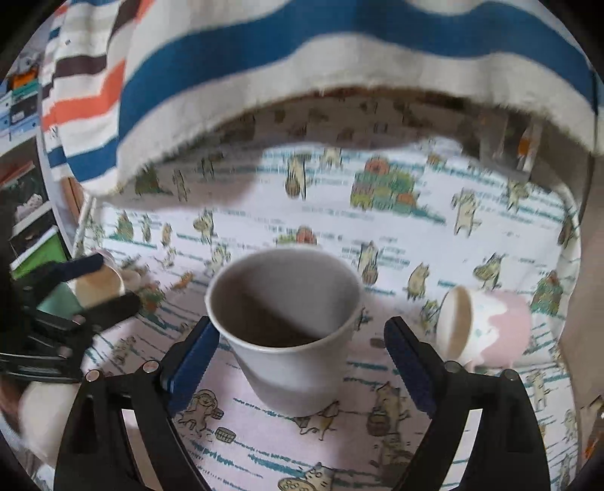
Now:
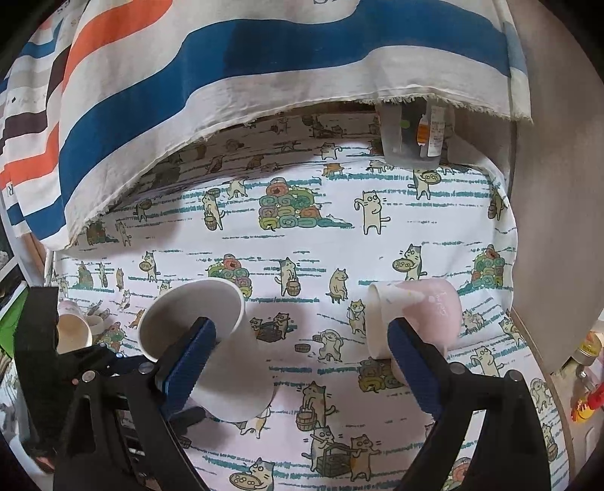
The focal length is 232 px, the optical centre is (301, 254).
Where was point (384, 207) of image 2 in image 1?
[477, 210]
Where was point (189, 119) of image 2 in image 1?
[293, 70]
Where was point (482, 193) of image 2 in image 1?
[558, 218]
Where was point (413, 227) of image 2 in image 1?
[498, 236]
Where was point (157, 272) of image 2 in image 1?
[214, 234]
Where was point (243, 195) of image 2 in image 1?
[337, 166]
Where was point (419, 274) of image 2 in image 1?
[494, 285]
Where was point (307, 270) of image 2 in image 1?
[389, 260]
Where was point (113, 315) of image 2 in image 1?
[152, 273]
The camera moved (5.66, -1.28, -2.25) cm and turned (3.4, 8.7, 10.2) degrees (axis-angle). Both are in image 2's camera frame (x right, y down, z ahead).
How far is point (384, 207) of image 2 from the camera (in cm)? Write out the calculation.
In image 1: (477, 210)
Lens distortion: too large to triangulate
Depth by eye ≈ 25.2 cm
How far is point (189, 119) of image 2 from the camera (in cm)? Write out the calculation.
In image 1: (293, 70)
Lens distortion: too large to triangulate
Depth by eye ≈ 18.4 cm
